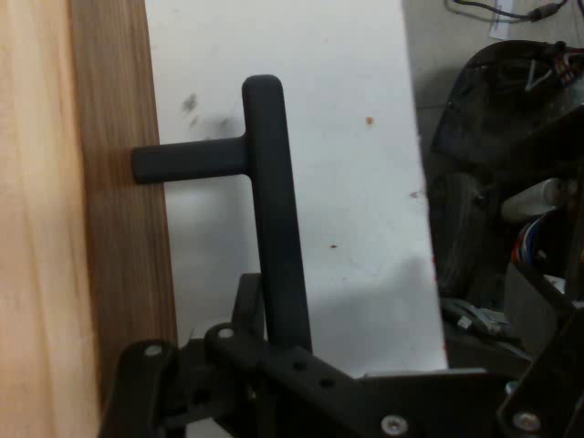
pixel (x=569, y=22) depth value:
1.094 metres
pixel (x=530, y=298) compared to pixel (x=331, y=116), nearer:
pixel (x=530, y=298)
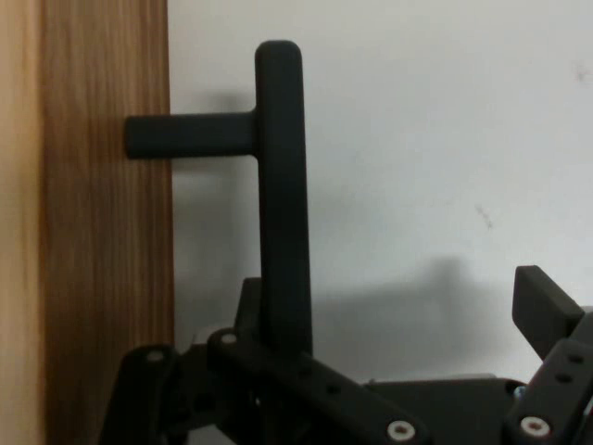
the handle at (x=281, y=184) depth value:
0.156 metres
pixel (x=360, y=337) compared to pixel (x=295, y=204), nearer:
pixel (x=295, y=204)
